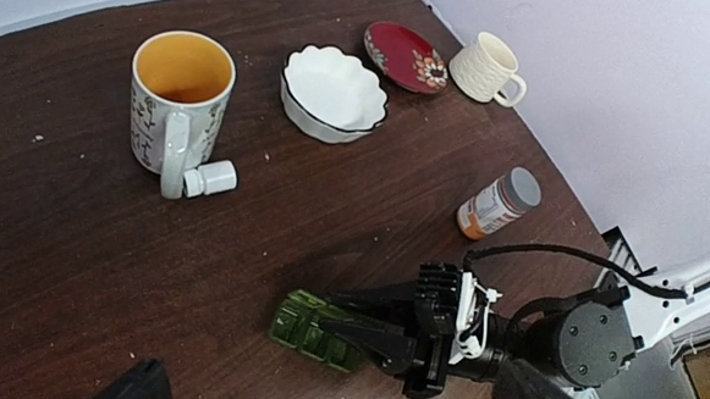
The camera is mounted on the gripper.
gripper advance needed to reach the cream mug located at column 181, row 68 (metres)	0.305
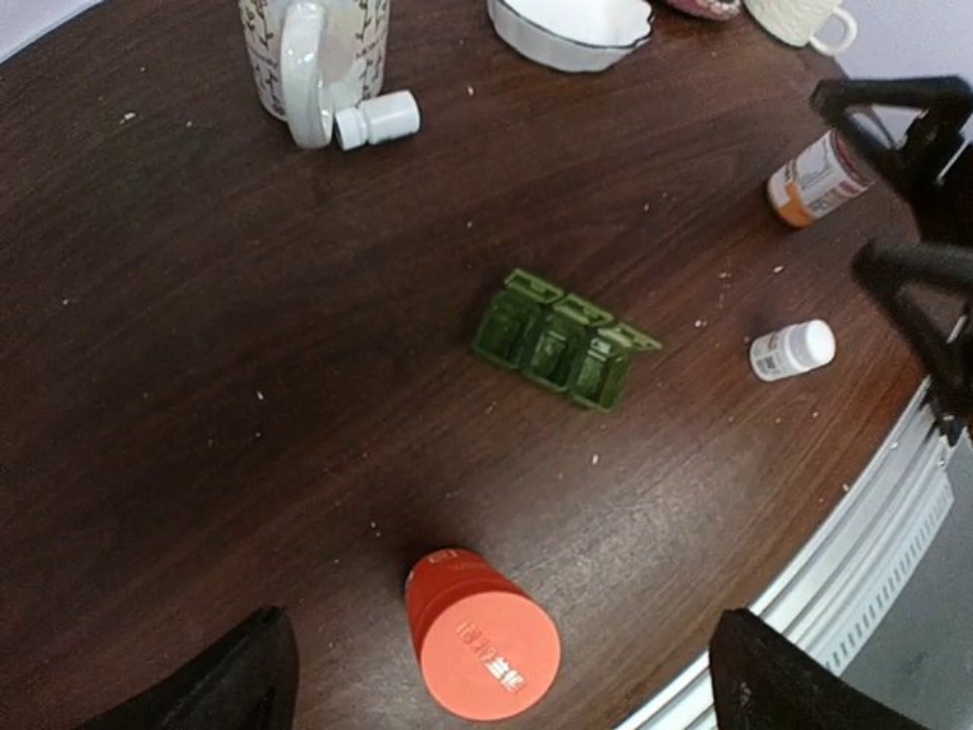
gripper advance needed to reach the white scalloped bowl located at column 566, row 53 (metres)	0.330
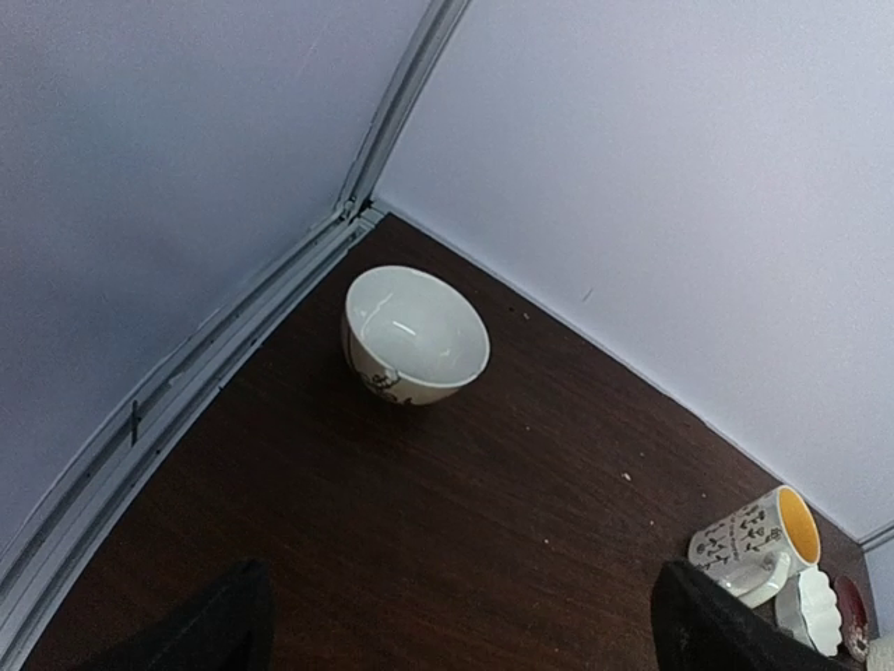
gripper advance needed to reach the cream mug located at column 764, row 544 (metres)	0.177
